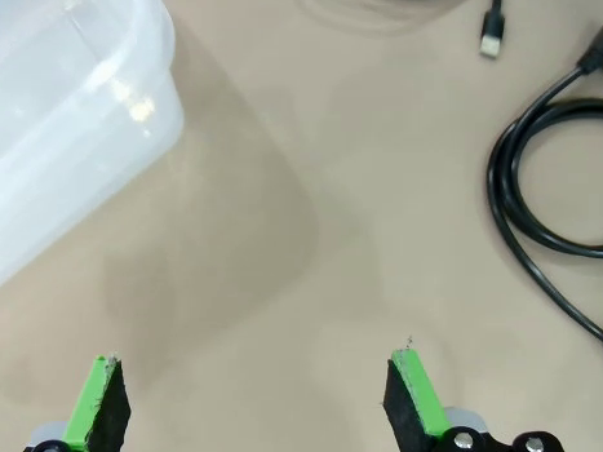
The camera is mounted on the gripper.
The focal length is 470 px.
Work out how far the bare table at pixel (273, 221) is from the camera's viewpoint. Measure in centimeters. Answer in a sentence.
The distance between the lens and the bare table at pixel (273, 221) is 26.5 centimeters.
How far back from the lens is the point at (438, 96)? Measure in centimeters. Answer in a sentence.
The distance from the camera to the point at (438, 96) is 27.2 centimeters.
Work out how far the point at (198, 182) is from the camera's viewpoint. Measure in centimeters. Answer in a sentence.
The distance from the camera to the point at (198, 182) is 27.0 centimeters.
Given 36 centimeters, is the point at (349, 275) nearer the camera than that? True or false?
True.
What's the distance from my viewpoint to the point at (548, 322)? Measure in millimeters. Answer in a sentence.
The point at (548, 322) is at a depth of 249 millimeters.
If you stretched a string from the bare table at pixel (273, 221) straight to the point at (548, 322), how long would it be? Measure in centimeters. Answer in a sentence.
In the real scene, the bare table at pixel (273, 221) and the point at (548, 322) are separated by 17.4 centimeters, point to point.
